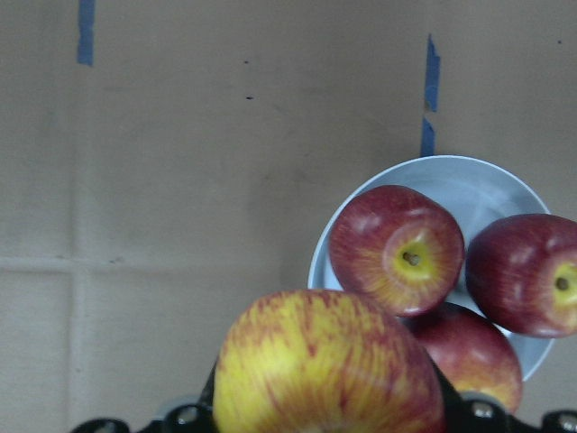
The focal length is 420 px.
The spot at (57, 112) further away than the spot at (285, 410)? Answer: Yes.
How far from the spot at (57, 112) is the spot at (347, 105)? Answer: Around 19.4 cm, point to point.
depth of the spot at (277, 243) Answer: It's roughly 29.3 cm from the lens.
Is the spot at (347, 105) less than 12 cm away from where the picture was taken? Answer: No.
